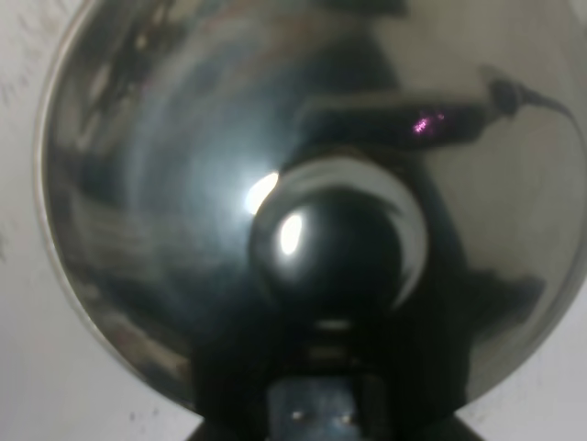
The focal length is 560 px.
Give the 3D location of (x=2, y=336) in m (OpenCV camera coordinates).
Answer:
(-0.116, 0.046, 0.224)

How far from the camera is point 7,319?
0.22 metres

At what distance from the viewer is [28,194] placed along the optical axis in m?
0.20

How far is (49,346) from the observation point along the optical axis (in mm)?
234

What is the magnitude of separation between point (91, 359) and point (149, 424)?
54mm

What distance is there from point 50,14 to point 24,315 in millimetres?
117

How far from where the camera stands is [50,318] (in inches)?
8.94

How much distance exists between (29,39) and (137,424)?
0.608 feet

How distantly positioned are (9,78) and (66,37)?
0.02 m

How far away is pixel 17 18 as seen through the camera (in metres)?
0.17

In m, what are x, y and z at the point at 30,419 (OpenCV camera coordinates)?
(-0.118, 0.088, 0.251)

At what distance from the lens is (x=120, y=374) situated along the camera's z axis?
25.5cm

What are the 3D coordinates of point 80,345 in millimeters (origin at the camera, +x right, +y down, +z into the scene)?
(-92, 53, 240)

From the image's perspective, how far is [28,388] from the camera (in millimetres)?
242

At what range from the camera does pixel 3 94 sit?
178 millimetres

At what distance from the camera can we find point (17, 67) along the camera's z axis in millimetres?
176
